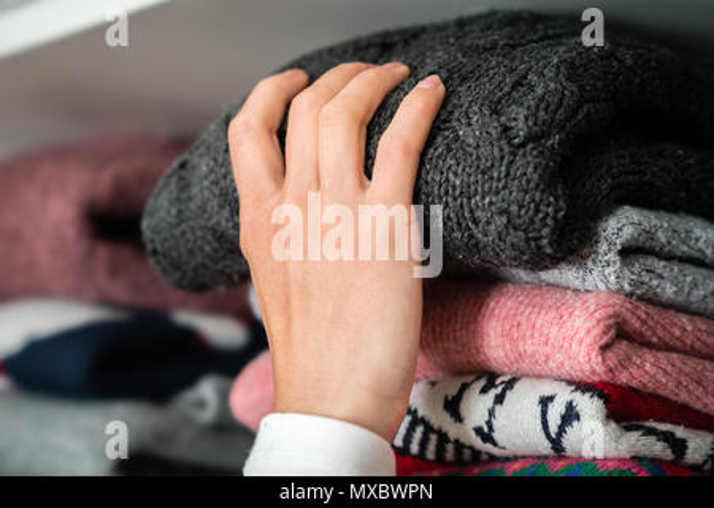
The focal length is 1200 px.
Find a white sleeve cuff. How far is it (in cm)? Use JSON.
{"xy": [318, 448], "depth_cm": 60.6}
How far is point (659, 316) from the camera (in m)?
0.624
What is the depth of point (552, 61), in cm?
60.5
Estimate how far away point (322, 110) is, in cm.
65.2
